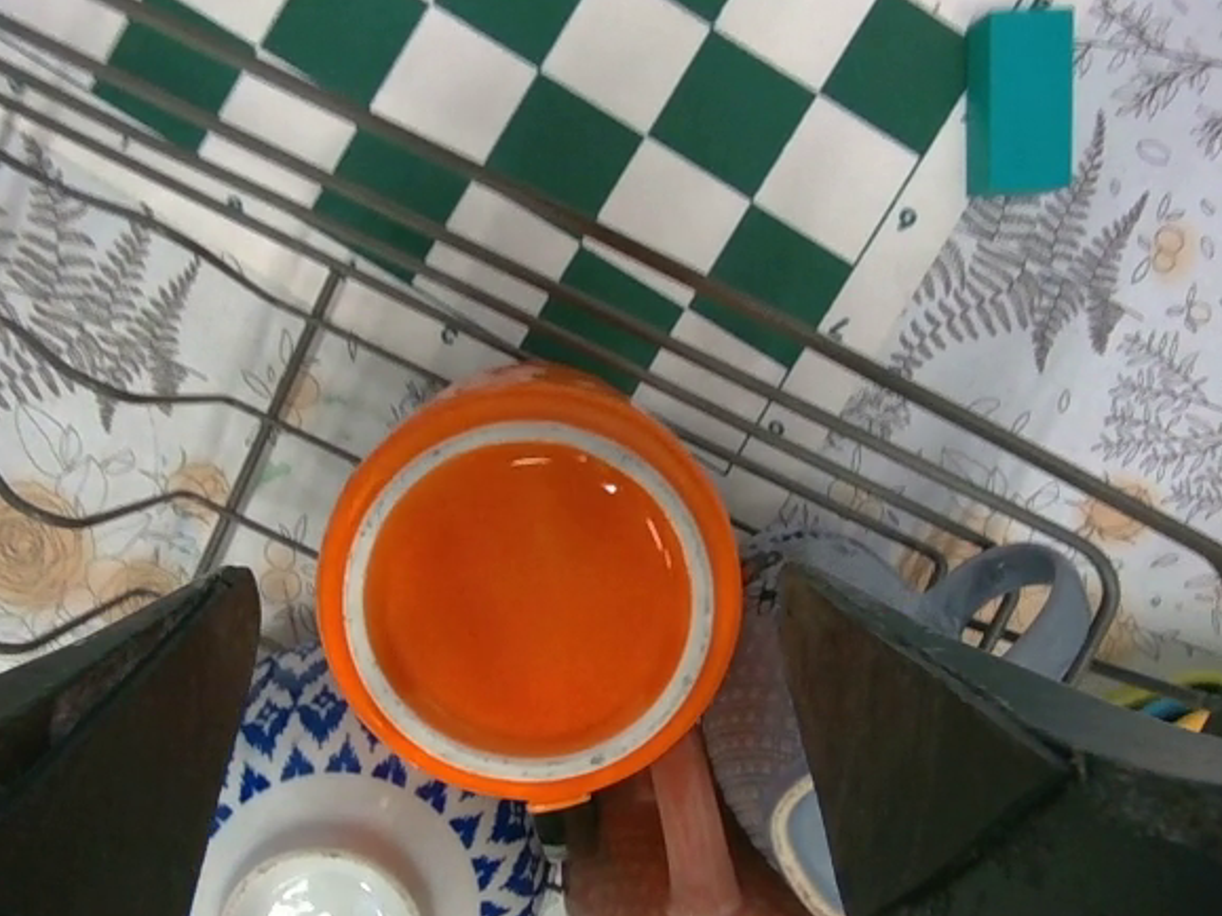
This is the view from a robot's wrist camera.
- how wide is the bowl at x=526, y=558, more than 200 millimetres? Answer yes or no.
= No.
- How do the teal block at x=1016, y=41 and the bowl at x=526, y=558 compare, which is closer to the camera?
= bowl
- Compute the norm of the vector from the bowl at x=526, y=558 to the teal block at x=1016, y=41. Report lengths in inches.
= 8
